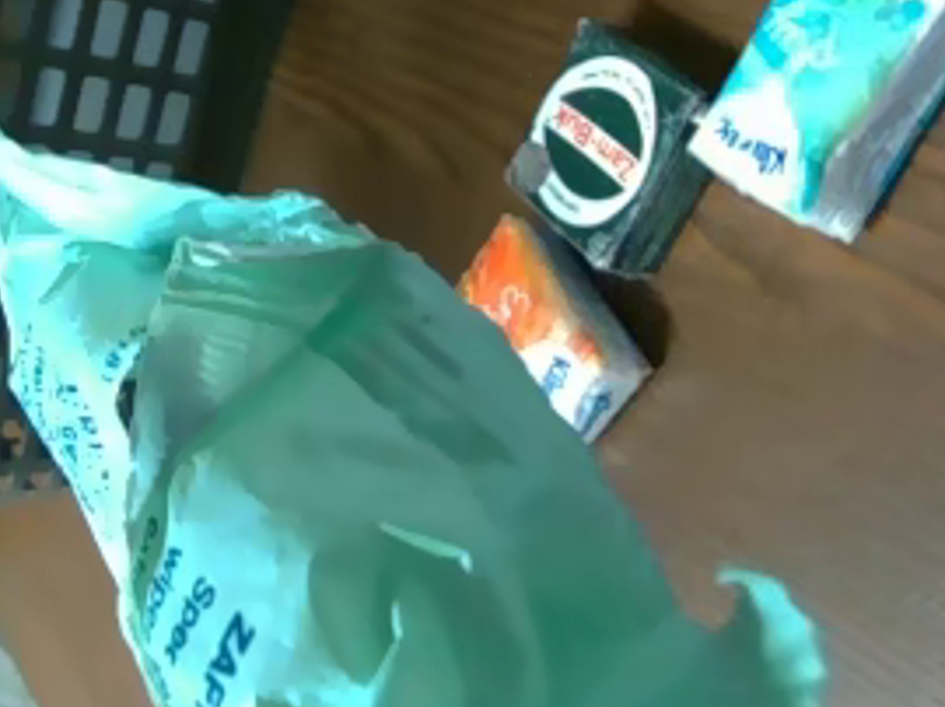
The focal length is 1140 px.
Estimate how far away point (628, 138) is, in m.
0.361
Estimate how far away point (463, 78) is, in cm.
46.6
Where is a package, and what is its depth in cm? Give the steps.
Pixel: (873, 19)
Edges: (758, 28), (927, 121)
Apparent size = sqrt((927 - 758)^2 + (121 - 28)^2) = 193 px
True size ≈ 5.1 cm
Distance = focal length * true size / apparent size = 1140 * 5.1 / 193 = 30.1 cm
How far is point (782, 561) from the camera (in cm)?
33.4
